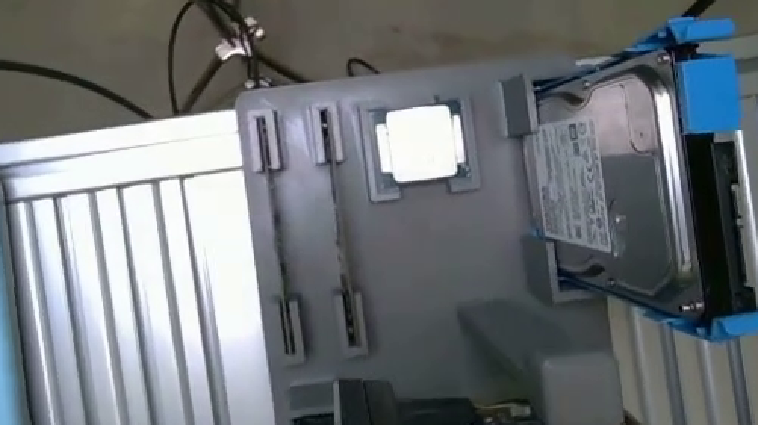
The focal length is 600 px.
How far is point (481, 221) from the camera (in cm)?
35.8
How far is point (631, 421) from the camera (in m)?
0.26
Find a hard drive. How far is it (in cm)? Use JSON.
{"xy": [605, 152], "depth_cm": 25.6}
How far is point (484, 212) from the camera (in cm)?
35.8
